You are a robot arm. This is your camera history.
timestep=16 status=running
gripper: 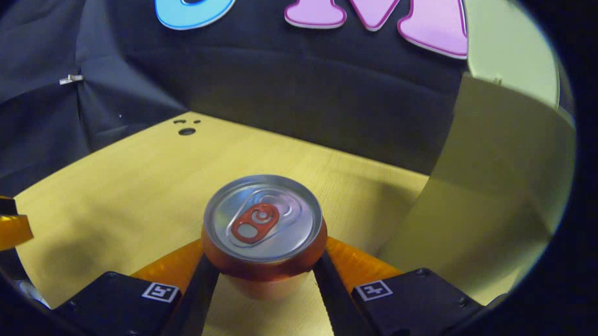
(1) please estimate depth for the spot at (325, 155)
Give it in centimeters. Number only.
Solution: 51.2
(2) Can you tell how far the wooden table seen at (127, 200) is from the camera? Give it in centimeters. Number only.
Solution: 29.5
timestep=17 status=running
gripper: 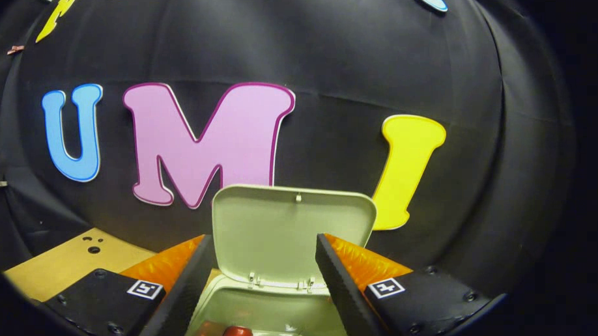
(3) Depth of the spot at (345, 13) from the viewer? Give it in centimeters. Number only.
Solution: 27.9
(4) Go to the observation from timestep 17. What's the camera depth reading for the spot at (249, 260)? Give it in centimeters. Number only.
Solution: 24.1
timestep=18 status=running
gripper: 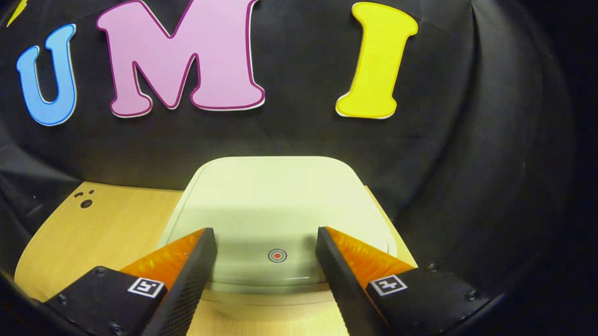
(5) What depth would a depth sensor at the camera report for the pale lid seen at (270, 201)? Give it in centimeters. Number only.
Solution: 19.5
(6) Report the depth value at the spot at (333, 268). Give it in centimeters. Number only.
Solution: 10.9
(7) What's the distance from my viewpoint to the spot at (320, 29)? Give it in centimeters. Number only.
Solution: 30.3
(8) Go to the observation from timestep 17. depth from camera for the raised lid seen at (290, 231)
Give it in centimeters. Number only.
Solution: 22.6
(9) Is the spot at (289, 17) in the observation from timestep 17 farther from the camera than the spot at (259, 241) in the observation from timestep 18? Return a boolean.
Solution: true
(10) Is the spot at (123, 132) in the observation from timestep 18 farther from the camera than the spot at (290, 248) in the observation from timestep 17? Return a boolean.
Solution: true
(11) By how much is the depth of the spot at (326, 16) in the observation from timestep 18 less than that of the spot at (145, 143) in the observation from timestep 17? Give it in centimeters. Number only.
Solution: 5.0
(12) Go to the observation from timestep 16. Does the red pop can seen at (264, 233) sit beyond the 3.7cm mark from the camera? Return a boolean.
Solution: true
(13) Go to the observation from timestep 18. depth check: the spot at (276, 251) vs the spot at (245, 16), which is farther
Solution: spot at (245, 16)
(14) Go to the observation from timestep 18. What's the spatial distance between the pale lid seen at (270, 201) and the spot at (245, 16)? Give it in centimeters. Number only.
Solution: 33.9
